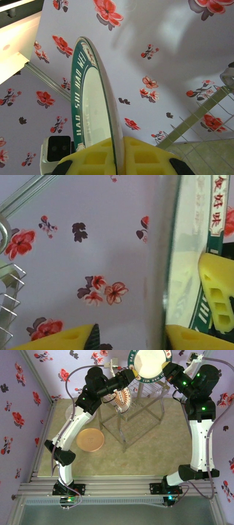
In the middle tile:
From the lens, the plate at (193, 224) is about 7 inches away.
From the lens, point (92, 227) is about 26 inches away.
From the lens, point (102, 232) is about 26 inches away.
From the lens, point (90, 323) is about 27 inches away.
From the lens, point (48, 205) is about 27 inches away.
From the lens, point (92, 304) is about 27 inches away.
